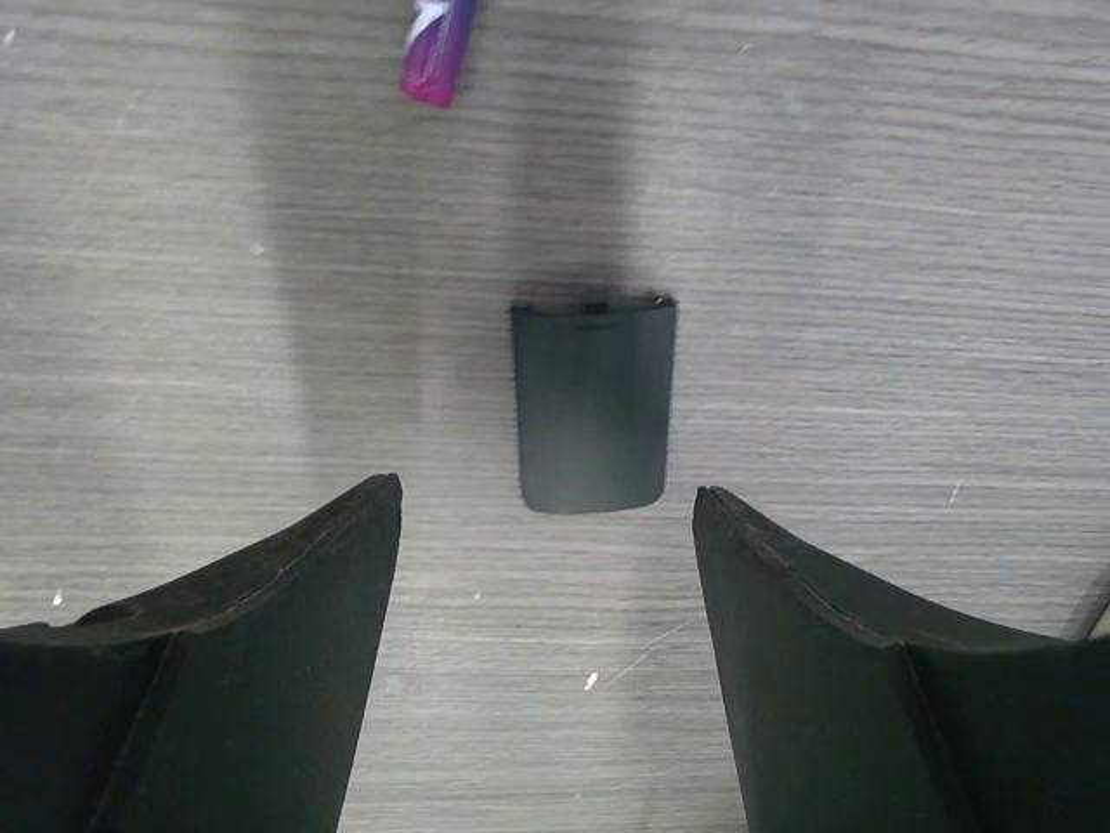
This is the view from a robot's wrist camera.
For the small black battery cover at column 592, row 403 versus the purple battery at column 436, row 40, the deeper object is the small black battery cover.
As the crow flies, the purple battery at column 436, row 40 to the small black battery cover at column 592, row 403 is 8 cm.
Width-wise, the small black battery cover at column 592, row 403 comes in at 4 cm.
